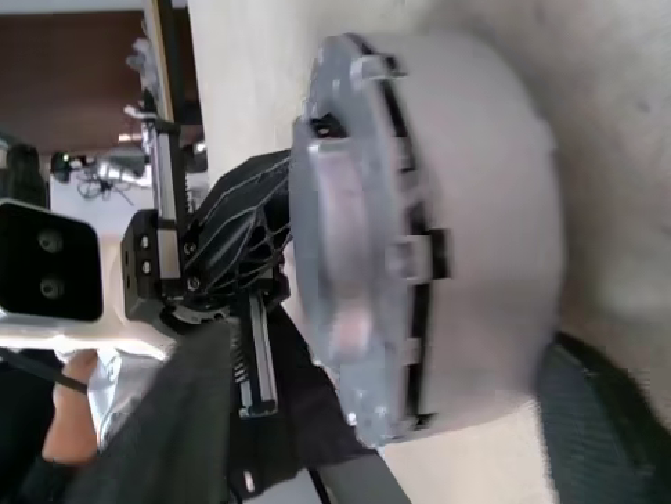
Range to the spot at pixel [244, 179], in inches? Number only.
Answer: 6.6
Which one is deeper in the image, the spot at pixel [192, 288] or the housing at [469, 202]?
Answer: spot at pixel [192, 288]
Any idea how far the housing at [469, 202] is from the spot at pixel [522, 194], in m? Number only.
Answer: 0.010
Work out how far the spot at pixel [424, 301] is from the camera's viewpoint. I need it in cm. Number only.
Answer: 8.0
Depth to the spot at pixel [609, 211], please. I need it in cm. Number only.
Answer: 9.8
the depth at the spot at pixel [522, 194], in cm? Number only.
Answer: 8.4
